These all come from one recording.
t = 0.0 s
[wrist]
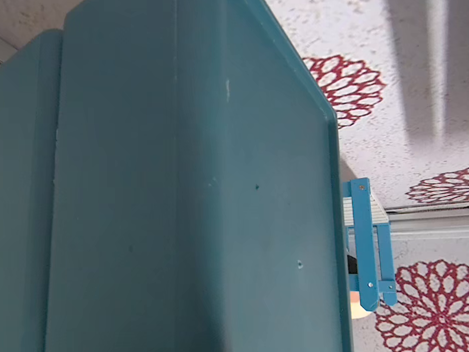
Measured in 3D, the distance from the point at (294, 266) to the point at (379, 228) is 70.1cm.
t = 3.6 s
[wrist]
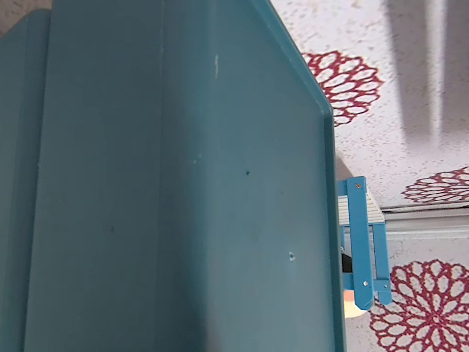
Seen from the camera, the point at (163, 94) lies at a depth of 9.7cm.
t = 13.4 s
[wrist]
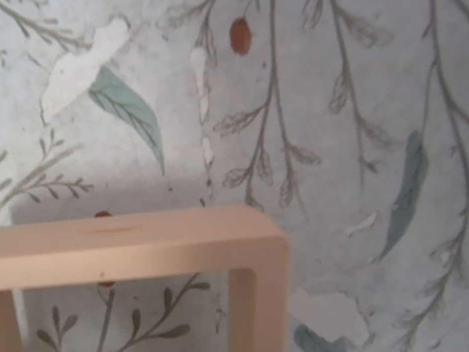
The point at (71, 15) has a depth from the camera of 8.0cm.
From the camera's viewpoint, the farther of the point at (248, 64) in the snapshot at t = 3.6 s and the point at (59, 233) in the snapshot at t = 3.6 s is the point at (248, 64) in the snapshot at t = 3.6 s.
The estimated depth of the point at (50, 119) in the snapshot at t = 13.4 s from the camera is 8.0cm.
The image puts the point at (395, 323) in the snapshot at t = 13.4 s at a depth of 11.5cm.
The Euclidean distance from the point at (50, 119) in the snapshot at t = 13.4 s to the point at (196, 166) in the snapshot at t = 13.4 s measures 4.1cm.
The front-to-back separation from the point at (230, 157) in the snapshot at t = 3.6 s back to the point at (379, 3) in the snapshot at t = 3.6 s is 19.8cm.
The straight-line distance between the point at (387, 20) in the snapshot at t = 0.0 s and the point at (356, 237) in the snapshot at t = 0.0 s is 30.0cm.
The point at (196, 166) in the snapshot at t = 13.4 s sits 9.3cm from the camera.
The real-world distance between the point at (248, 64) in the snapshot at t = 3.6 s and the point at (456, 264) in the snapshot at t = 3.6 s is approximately 79.6cm.
